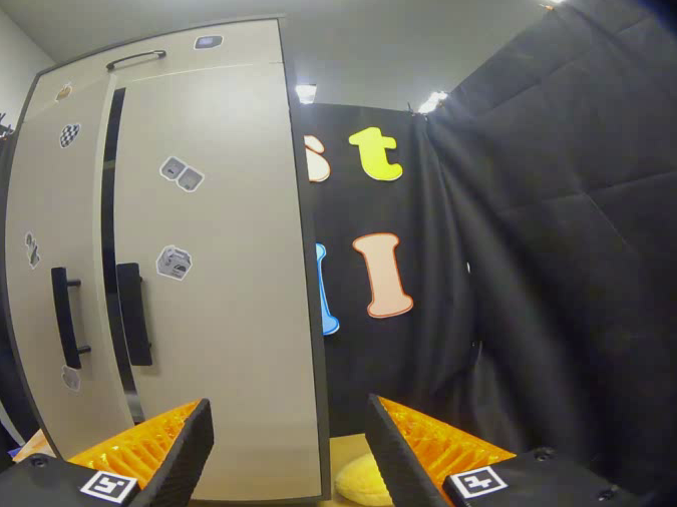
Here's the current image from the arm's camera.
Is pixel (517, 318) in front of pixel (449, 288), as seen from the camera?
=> yes
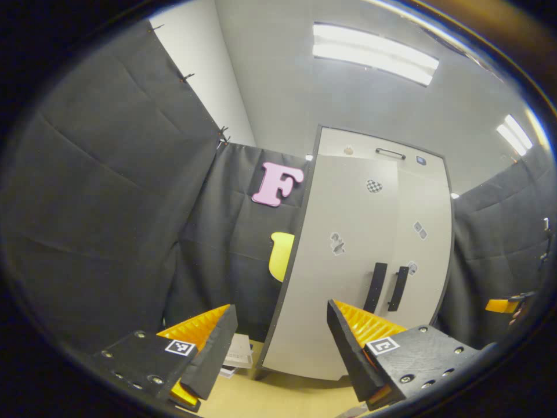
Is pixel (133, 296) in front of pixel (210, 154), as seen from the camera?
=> yes
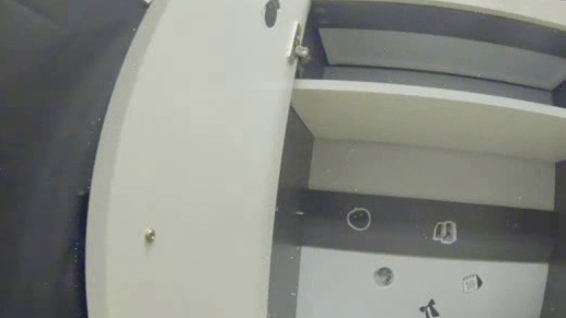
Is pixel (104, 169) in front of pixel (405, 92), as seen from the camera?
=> yes
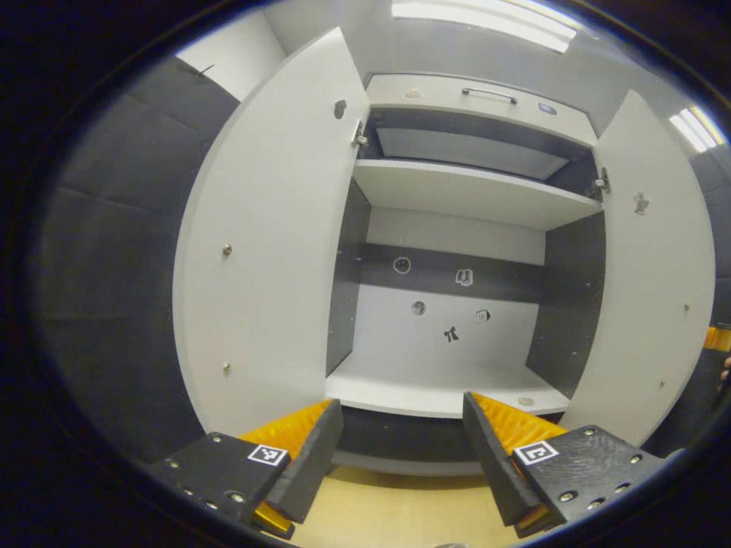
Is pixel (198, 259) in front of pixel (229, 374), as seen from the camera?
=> yes
